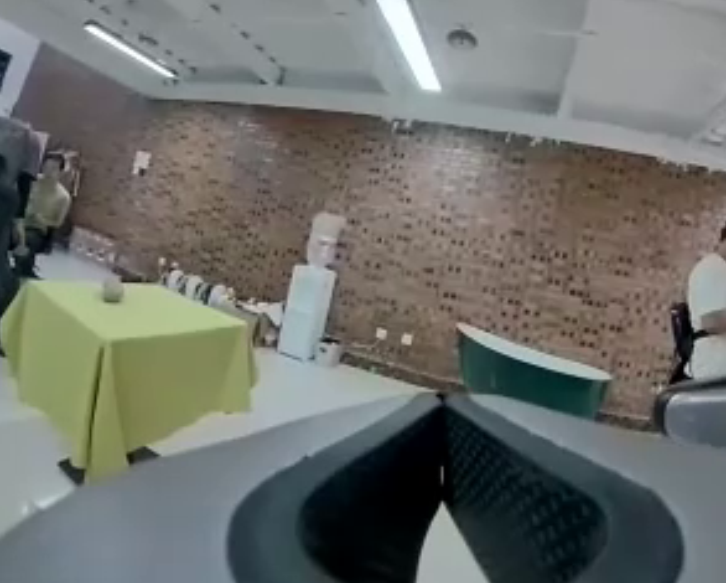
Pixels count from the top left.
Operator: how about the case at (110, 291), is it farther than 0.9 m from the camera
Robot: Yes.
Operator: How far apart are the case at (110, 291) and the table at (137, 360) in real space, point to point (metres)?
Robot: 0.38 m.
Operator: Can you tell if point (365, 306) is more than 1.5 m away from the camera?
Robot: Yes.
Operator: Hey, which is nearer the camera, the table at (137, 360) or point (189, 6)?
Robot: The table at (137, 360).
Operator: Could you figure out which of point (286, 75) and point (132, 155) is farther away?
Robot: Point (132, 155).
